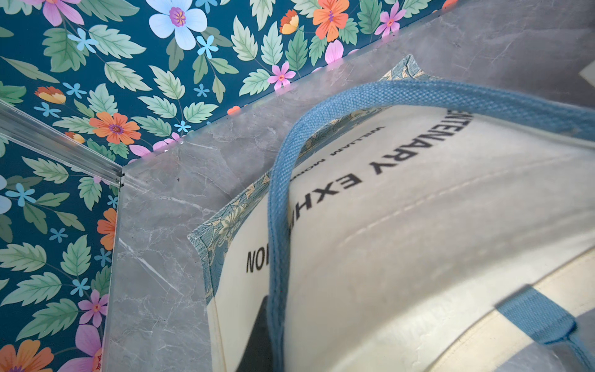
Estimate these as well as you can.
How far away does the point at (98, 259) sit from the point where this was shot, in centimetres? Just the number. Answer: 44.1
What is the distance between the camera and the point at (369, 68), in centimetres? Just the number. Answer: 41.9
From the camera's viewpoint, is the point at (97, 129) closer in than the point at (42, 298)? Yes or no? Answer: no
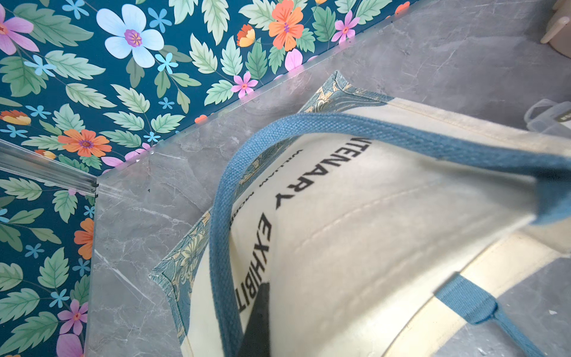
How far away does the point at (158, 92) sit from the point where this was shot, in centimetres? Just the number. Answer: 40.6
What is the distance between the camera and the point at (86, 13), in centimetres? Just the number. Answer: 28.7
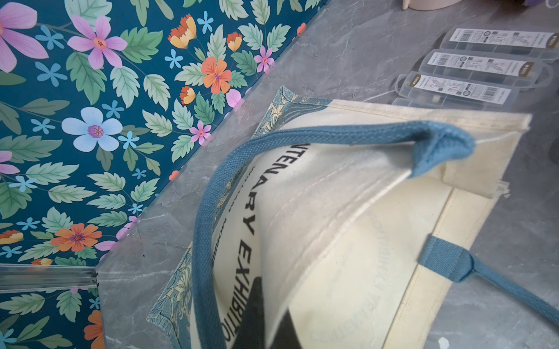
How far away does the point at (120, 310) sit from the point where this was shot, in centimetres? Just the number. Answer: 43.0
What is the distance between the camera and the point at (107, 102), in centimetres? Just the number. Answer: 36.9
